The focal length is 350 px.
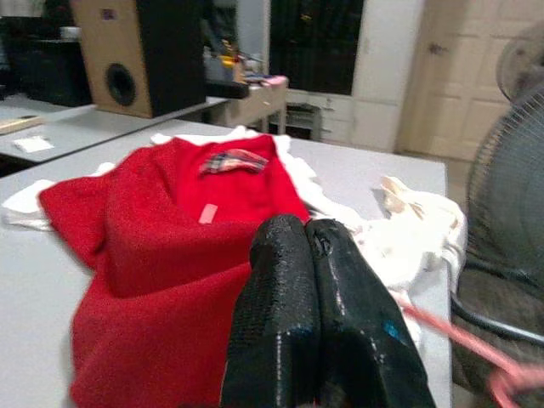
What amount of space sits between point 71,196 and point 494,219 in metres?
0.819

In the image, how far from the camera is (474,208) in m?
0.757

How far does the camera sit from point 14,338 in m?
0.291

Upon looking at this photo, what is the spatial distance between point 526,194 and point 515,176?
0.139 feet

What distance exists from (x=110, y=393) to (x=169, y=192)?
23.5 centimetres

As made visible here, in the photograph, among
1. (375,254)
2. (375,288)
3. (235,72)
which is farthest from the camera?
(235,72)

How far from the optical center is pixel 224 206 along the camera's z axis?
0.377 metres

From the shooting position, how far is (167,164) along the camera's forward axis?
1.463ft

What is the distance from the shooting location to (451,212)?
473 millimetres

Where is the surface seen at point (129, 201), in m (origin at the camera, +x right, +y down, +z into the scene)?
(-0.158, -0.003, 0.381)

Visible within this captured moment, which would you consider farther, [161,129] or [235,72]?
[235,72]

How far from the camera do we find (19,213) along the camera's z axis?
0.437 m

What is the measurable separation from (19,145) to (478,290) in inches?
41.17

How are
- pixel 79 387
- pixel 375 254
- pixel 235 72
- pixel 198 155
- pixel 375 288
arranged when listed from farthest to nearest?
pixel 235 72 → pixel 198 155 → pixel 375 254 → pixel 79 387 → pixel 375 288

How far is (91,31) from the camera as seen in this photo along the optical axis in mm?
852

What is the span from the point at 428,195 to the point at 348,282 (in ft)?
1.690

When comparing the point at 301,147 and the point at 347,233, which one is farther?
the point at 301,147

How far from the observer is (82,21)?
85.2 cm

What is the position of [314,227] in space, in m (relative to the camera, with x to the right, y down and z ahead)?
(0.010, 0.006, 0.082)

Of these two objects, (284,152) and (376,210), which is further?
(284,152)

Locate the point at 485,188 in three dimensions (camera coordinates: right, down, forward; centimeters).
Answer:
(45.7, -3.4, 72.9)

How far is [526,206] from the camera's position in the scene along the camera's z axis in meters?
0.700

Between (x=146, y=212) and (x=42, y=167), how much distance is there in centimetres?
37.5
